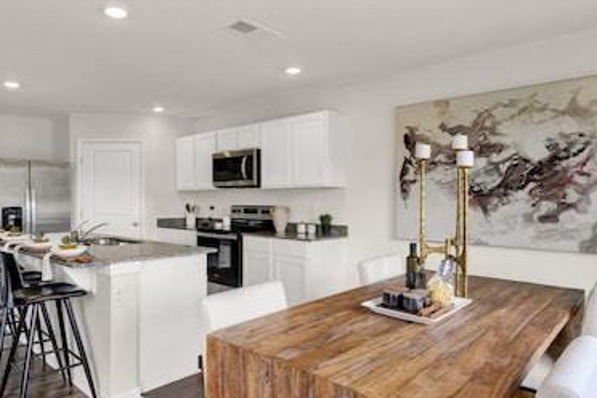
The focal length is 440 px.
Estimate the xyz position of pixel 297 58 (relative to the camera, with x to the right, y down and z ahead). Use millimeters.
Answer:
(-27, -1141, 3576)

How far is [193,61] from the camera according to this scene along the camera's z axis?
357cm

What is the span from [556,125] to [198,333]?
295cm

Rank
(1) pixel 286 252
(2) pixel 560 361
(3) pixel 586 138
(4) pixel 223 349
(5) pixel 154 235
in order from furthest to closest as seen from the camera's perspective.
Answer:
(5) pixel 154 235, (1) pixel 286 252, (3) pixel 586 138, (4) pixel 223 349, (2) pixel 560 361

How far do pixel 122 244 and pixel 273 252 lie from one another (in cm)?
149

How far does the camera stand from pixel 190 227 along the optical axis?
18.3 ft

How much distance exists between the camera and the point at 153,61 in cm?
352

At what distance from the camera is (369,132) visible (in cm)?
429

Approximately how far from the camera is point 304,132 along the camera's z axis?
445 centimetres

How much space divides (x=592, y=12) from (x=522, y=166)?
106cm

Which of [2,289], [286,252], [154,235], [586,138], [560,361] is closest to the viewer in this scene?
[560,361]

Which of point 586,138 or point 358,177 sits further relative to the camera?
point 358,177

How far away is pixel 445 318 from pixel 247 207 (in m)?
3.69

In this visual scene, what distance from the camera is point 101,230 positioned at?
226 inches

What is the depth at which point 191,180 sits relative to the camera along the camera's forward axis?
5.64 meters

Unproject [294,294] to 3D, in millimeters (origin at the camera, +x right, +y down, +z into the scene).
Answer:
(-61, 917, 4190)

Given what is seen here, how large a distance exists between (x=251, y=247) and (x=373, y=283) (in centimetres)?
216

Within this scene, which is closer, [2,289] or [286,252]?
[2,289]

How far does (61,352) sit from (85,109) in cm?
339

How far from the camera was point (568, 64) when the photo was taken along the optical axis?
329 cm

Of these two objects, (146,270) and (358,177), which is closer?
(146,270)

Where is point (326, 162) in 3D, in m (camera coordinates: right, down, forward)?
(0.24, -0.35, 4.26)

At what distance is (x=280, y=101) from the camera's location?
4.98m
